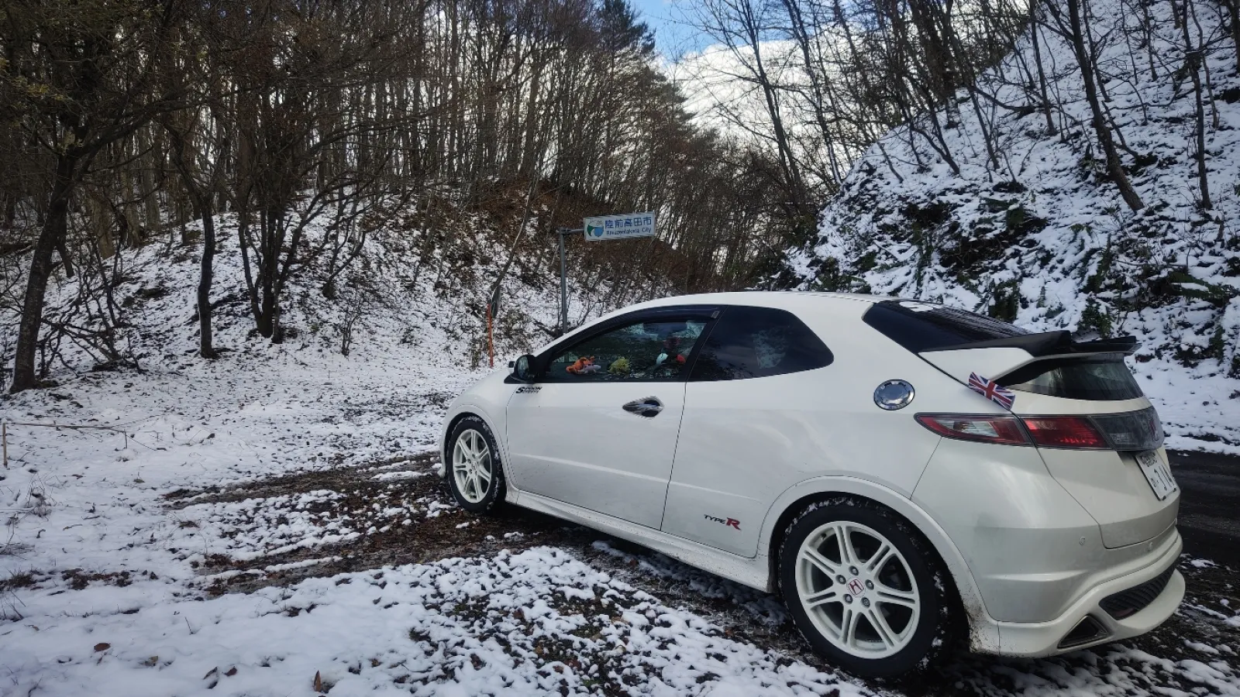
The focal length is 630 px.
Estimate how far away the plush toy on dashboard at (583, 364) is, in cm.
381.1
